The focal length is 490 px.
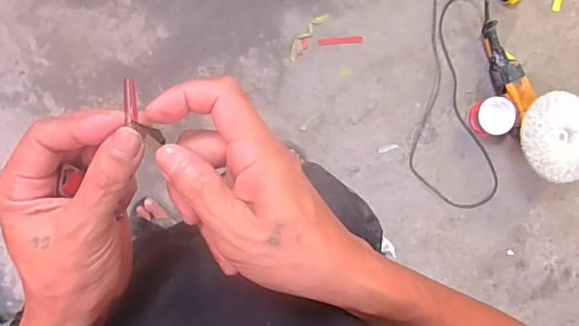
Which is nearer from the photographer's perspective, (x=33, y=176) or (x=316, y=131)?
(x=33, y=176)

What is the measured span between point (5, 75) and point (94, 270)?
1.201 meters

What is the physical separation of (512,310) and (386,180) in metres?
0.563

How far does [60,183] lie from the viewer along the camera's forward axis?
0.281 m

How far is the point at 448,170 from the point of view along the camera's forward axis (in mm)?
1423

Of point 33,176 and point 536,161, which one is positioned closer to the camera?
point 33,176

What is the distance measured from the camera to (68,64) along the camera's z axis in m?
1.284

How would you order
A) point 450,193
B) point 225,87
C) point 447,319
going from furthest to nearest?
point 450,193
point 447,319
point 225,87

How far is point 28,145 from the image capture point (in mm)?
260

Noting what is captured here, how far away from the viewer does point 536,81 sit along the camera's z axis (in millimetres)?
1447

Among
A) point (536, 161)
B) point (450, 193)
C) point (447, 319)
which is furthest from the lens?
point (450, 193)

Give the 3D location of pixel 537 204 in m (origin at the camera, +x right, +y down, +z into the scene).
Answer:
(0.748, 0.124, 1.468)

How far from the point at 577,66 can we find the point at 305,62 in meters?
0.823

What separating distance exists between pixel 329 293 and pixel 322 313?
0.141 feet

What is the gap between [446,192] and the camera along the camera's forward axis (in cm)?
143.0

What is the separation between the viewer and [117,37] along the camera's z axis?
1.287 metres

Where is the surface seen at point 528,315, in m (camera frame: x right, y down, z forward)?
(0.728, 0.464, 1.477)

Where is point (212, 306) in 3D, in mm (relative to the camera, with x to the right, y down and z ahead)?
(-49, 92, 310)

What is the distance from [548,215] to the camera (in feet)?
4.849

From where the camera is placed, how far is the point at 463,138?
1418mm

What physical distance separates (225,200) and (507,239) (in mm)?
1396

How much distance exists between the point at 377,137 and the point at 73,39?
0.864 metres

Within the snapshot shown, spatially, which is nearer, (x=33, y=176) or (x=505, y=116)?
(x=33, y=176)
